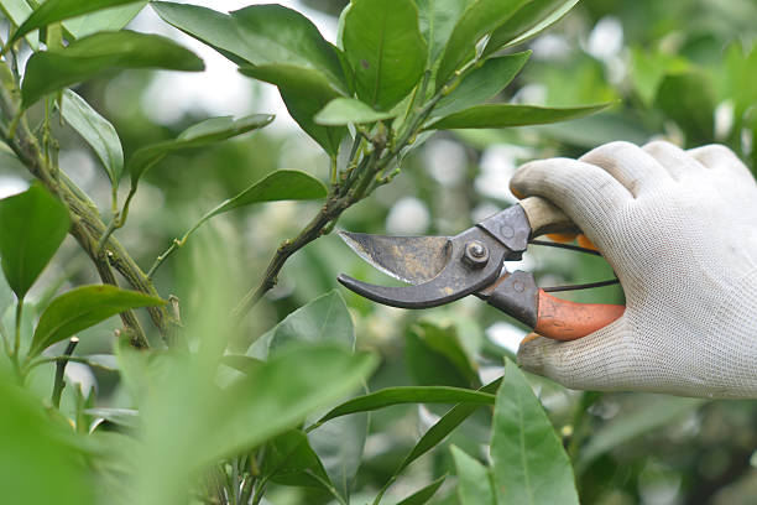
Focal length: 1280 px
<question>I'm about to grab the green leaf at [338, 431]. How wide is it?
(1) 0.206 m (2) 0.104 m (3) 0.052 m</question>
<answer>(3)</answer>
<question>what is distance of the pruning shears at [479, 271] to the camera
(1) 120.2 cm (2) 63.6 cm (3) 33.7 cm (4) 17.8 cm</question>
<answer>(2)</answer>
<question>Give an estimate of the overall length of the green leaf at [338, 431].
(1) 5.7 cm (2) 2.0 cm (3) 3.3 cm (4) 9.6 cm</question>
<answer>(4)</answer>
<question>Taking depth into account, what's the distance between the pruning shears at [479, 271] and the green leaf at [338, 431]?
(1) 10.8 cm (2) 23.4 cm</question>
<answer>(1)</answer>
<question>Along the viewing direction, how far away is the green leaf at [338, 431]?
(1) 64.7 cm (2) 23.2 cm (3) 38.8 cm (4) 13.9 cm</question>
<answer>(1)</answer>
